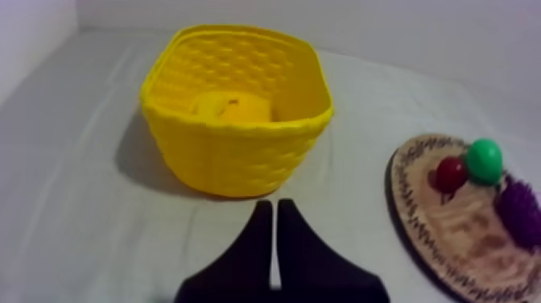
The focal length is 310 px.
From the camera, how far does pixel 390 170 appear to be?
17.06 inches

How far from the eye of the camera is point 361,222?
35.6 cm

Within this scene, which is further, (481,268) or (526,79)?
(526,79)

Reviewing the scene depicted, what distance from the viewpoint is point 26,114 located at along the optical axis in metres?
0.405

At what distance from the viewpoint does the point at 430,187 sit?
418 millimetres

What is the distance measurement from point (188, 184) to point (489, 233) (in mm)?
427

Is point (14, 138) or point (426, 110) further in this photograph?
point (426, 110)

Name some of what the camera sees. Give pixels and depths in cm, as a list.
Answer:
- yellow basket (241, 154): 28.5 cm
- banana (232, 107): 46.6 cm

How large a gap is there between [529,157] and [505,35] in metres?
0.350

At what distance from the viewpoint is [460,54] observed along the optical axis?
68.5cm

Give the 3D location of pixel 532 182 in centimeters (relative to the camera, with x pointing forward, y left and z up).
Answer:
(47.3, -54.6, -5.9)

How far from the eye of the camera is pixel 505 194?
39.5cm

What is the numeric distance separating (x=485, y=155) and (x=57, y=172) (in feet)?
2.077

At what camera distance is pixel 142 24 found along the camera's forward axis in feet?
2.114

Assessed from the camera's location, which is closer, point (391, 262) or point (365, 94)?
point (391, 262)

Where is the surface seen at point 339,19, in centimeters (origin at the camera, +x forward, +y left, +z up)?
(64.9, -15.7, 30.5)

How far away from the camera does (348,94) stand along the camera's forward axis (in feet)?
1.902

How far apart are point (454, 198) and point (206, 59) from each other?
0.428 meters
